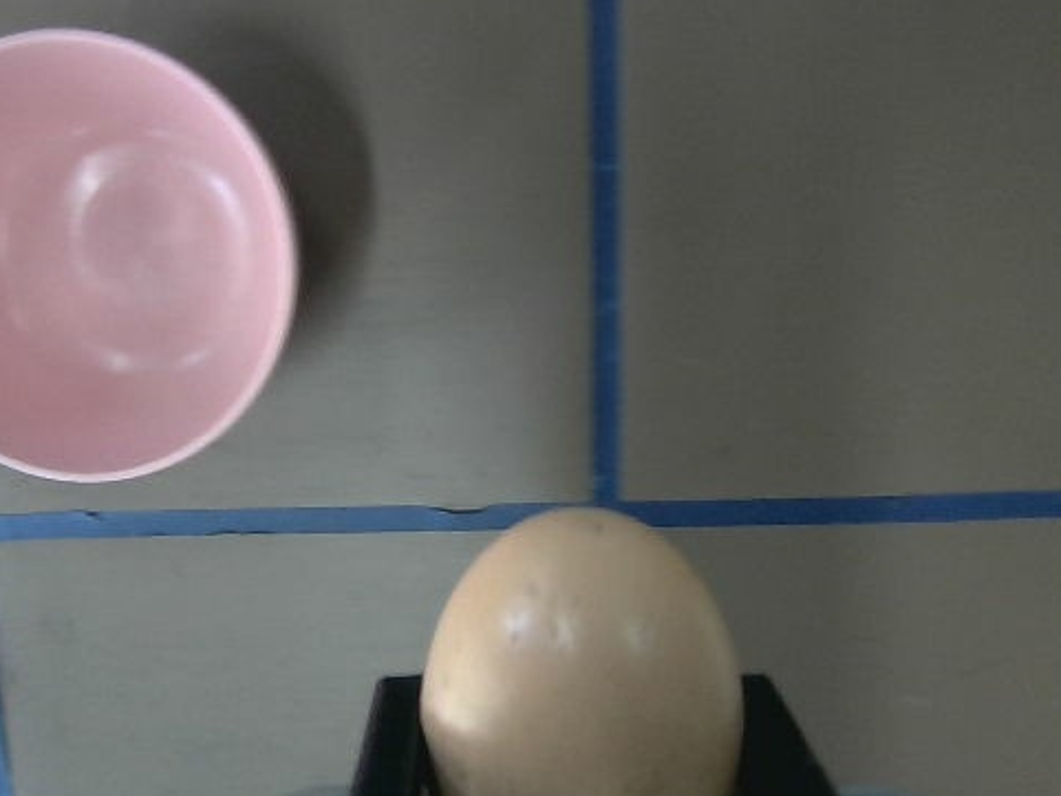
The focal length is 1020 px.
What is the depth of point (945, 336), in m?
0.332
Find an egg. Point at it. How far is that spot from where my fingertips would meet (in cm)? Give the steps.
Where the fingertips would meet: at (572, 735), depth: about 16.0 cm
Egg: at (583, 684), depth: about 12.8 cm
Ahead = object depth - fingertip depth = 12.8 - 16.0 = -3.2 cm
Right of the fingertips: about -0.1 cm
Down from the fingertips: about -1.8 cm
Distance = sqrt(ahead^2 + right^2 + down^2) = sqrt((-3.2)^2 + (-0.1)^2 + (-1.8)^2) = 3.7 cm
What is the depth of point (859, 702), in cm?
36.0
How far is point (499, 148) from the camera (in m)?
0.333
